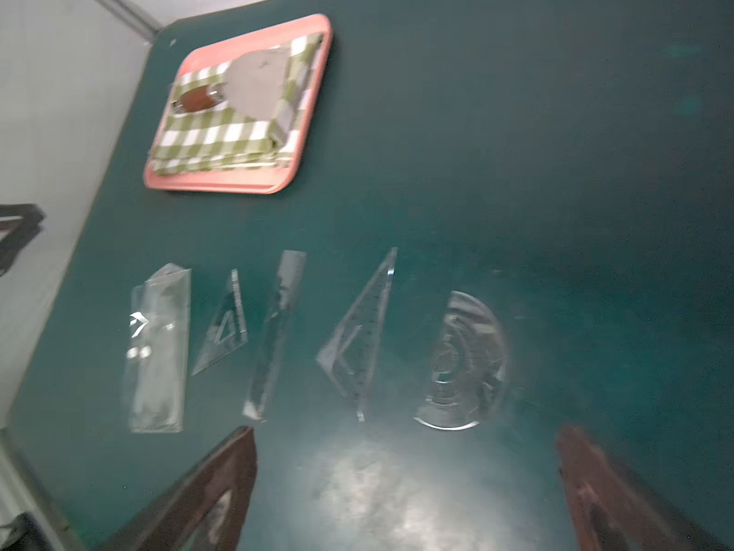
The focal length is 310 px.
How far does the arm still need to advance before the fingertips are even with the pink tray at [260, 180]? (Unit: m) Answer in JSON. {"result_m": 0.322}
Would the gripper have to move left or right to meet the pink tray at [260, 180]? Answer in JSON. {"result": "left"}
